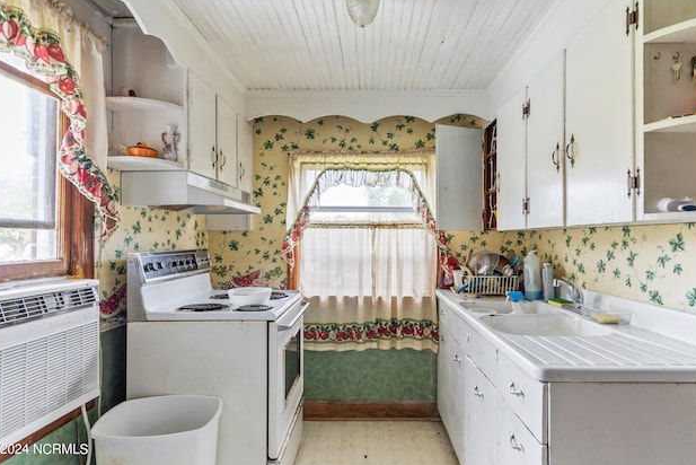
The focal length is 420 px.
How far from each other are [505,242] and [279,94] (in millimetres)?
1972

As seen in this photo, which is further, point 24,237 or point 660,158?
point 24,237

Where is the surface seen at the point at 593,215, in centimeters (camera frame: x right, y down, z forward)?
(90, -6, 155)

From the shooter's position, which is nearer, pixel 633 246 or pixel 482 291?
pixel 633 246

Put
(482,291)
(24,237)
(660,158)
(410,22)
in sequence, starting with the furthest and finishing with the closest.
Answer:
1. (482,291)
2. (410,22)
3. (24,237)
4. (660,158)

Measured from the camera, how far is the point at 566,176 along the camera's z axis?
1.75m

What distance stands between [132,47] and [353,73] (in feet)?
4.16

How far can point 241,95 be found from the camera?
9.78 feet

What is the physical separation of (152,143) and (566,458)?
2.07m

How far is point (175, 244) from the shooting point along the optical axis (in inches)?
104

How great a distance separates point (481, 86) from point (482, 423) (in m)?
2.15

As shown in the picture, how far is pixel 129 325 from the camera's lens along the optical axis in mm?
1972

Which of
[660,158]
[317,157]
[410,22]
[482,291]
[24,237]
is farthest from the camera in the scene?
[317,157]

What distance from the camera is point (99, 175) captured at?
5.72 ft

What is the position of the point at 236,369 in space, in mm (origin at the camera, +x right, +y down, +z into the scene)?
(-512, 628, 1954)

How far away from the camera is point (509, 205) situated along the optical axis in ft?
7.94

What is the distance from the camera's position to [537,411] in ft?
4.11

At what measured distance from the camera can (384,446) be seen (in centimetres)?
272

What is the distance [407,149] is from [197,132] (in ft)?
5.17

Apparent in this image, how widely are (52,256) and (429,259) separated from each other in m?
2.28

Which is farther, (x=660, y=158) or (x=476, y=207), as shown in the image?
(x=476, y=207)

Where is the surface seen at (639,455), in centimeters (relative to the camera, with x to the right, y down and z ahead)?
(82, 63, 120)

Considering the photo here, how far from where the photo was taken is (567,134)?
1734 mm
